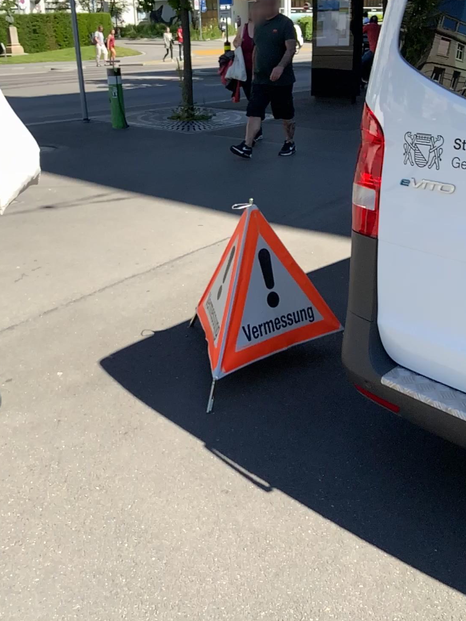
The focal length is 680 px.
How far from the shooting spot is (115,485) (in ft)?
7.10

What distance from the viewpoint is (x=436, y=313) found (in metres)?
1.80

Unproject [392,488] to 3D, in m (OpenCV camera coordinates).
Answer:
(0.49, 0.55, 2.13)

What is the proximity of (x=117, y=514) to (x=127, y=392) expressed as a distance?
0.73 metres

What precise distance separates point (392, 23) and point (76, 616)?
1.65 m

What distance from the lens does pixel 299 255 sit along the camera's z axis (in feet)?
13.7

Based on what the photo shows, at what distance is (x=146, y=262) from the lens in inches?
155

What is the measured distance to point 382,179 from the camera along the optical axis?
1812 mm

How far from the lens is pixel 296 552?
1.88 metres

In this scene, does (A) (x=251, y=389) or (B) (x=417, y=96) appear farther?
(A) (x=251, y=389)

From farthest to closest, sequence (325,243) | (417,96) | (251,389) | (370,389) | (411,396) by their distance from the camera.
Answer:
(325,243)
(251,389)
(370,389)
(411,396)
(417,96)

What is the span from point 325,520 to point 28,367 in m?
1.51

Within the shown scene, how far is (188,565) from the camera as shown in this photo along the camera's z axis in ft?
6.02

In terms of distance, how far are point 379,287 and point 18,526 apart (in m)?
1.24

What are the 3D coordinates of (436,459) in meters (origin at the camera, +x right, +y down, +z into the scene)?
(0.67, 0.49, 2.27)

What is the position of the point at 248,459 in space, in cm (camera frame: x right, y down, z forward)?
(5, 50, 228)

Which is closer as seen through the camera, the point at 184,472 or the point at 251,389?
the point at 184,472

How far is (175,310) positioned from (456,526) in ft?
5.95

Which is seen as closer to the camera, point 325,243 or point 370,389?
point 370,389

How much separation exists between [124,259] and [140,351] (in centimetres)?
108

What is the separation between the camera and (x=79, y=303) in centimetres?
349

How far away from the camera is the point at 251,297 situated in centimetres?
281

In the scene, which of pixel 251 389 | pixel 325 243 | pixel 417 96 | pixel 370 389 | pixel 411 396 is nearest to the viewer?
pixel 417 96
